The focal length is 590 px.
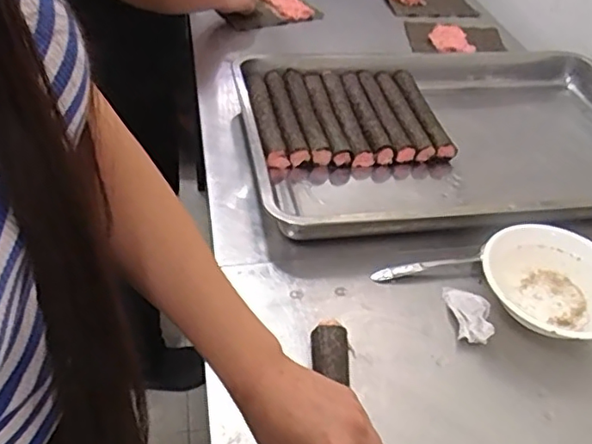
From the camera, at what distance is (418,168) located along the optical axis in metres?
0.792

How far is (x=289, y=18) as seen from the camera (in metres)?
1.100

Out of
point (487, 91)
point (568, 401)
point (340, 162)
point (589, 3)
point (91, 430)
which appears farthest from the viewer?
point (589, 3)

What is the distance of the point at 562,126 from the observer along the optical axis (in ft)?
2.927

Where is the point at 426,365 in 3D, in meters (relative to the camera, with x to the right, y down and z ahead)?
(0.120, 0.132, 0.535)

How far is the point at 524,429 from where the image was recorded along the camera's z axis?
1.625ft

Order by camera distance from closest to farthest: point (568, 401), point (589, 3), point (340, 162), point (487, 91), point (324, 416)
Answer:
point (324, 416)
point (568, 401)
point (340, 162)
point (487, 91)
point (589, 3)

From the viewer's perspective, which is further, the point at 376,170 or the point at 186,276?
the point at 376,170

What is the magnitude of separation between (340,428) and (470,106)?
675 millimetres

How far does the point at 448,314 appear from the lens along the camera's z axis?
0.581 meters

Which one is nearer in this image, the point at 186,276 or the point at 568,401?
the point at 186,276

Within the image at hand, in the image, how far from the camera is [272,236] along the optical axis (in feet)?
2.203

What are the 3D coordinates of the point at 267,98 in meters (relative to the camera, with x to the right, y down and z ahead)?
(-0.040, -0.175, 0.846)

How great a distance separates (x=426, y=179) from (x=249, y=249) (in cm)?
28.8

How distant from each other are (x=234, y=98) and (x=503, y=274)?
1.705 ft

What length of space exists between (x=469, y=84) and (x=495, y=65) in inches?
2.38

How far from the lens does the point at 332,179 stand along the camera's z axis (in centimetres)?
76.9

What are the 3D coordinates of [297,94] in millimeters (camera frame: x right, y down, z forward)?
(2, -182, 850)

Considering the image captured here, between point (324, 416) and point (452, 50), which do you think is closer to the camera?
point (324, 416)

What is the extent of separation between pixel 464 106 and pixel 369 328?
493 mm

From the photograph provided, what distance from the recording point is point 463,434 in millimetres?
484

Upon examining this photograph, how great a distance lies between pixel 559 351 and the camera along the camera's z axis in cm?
56.8

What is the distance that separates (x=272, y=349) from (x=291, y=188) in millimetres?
336
